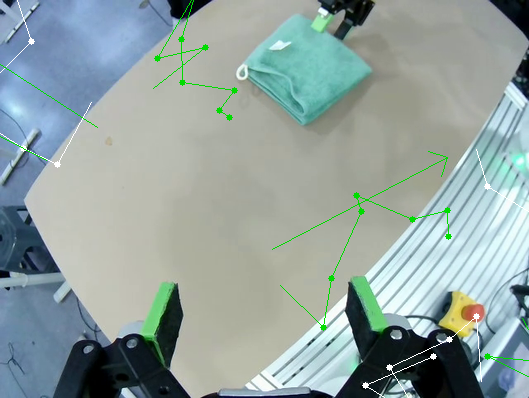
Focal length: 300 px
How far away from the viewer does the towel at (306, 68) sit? 48 cm
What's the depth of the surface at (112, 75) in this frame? 157 cm
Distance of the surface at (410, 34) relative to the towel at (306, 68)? 26 cm
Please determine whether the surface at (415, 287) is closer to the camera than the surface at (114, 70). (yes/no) Yes
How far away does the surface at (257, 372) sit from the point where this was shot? 44 cm
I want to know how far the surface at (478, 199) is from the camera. 58 cm
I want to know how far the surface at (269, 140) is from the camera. 49 cm
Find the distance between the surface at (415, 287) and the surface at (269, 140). 43 cm
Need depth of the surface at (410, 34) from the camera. 50 cm
